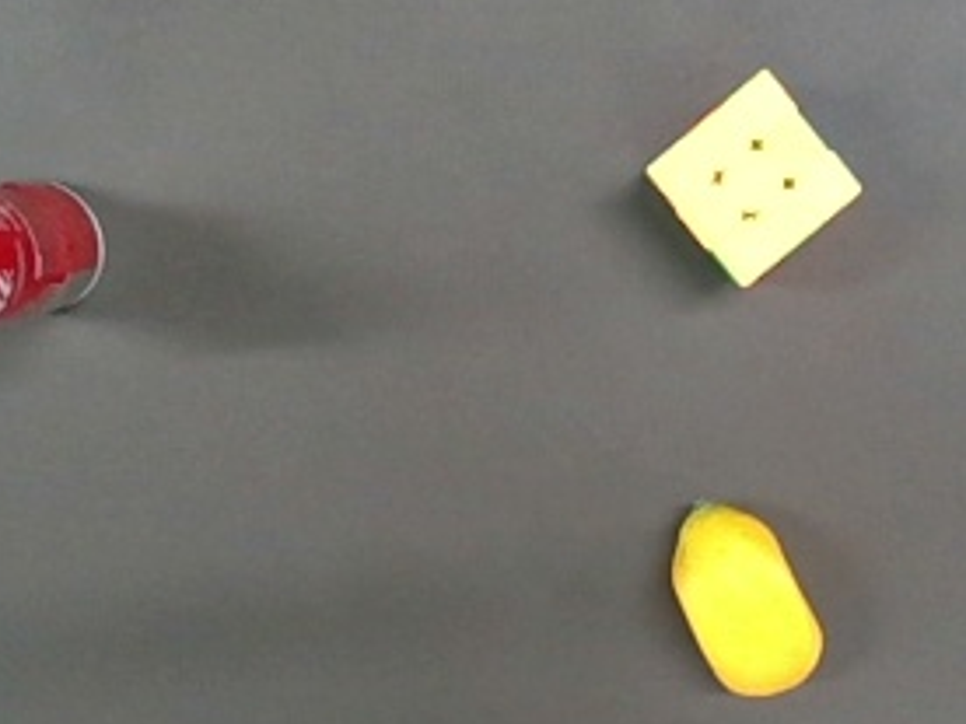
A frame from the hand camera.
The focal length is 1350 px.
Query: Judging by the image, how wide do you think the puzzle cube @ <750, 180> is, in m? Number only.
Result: 0.057
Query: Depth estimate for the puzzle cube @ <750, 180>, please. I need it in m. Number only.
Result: 0.488
